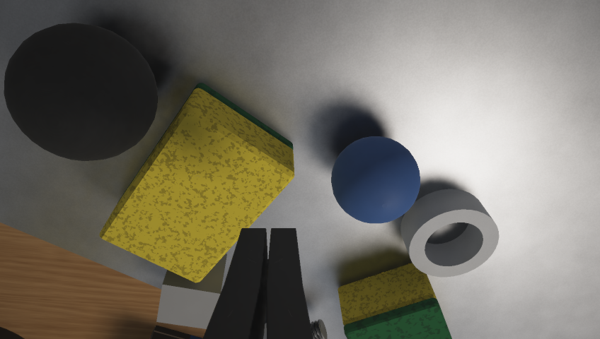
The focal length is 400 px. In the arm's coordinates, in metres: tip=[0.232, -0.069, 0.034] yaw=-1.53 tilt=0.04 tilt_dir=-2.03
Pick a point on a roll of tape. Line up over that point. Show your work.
Roll of tape: pixel (456, 249)
Spot straight below the gripper: (272, 186)
Offset right in the picture ≈ 0.107 m
Offset up in the picture ≈ -0.063 m
Picture right, in the arm's axes = (cos(yaw), sin(yaw)) = (cos(-1.53), sin(-1.53)) = (0.041, -0.999)
Picture up, in the arm's axes = (-sin(yaw), cos(yaw)) = (0.999, 0.041)
Move = offset right * picture right + offset up * picture up = 0.107 * (0.041, -0.999) + (-0.063) * (0.999, 0.041) = (-0.059, -0.109) m
New position = tip + move = (0.232, -0.069) + (-0.059, -0.109) = (0.173, -0.178) m
Distance to move = sqrt((-0.059)^2 + (-0.109)^2) = 0.124 m
Lined up before the move (within 0.02 m)? 0.124 >= 0.02, so no
